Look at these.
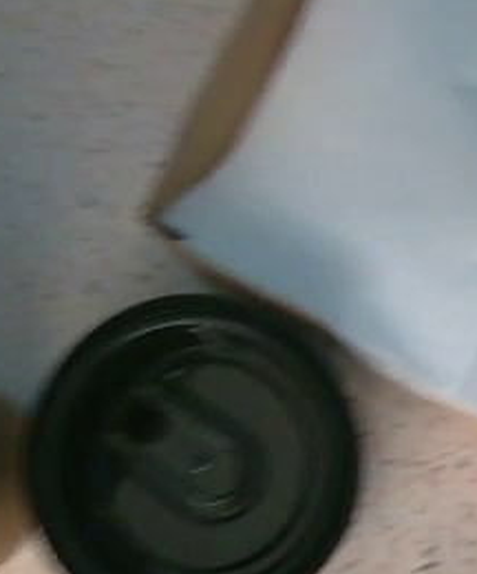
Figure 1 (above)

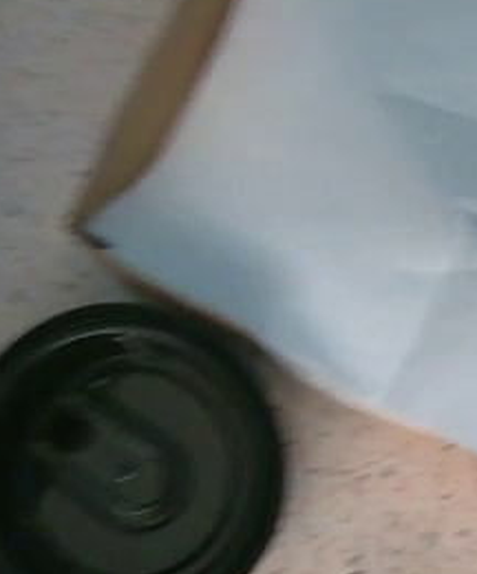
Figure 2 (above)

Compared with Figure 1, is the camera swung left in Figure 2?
no
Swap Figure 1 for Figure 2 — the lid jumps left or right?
left
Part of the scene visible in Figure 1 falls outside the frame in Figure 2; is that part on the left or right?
left
